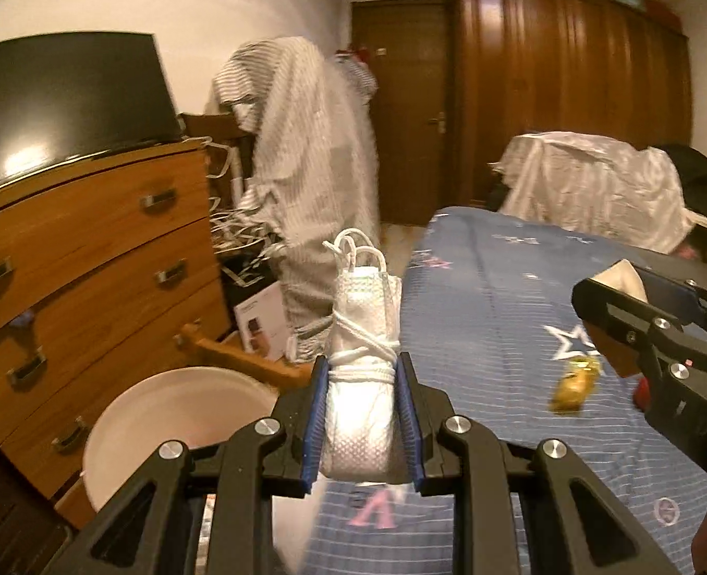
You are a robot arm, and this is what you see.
1. What is the depth value of the wooden bedpost at <241, 357>? A rough figure will do. Reply in plain English.
About 15 inches from the camera.
2. Out of the dark wardrobe at <570, 101> and the rolled white face mask at <361, 362>, which one is the farther away? Reply in plain English.
I'd go with the dark wardrobe.
3. The striped cloth at <309, 153> vs the white trash bucket at <173, 414>: is the first one farther from the camera? Answer yes or no.
Yes.
4. Which is the far one, the blue bed cover at <491, 336> or the surface at <366, 133>? Reply in plain English.
The surface at <366, 133> is further.
5. Which object, the surface at <544, 103> or the yellow snack wrapper at <575, 388>, has more distance to the camera? Reply in plain English.
The surface at <544, 103>, by depth.
6. Depth estimate for the surface at <173, 288>, please. A rough figure will do. Reply in plain English.
26 inches from the camera.
7. I need to know which of the surface at <369, 82> and the surface at <339, 370> is farther from the camera. Reply in plain English.
The farther one is the surface at <369, 82>.
8. Estimate, in the real 3D scene, the distance from the rolled white face mask at <361, 362> to the wooden bedpost at <241, 357>. A rough figure will do. Reply in plain English.
13 inches or so.
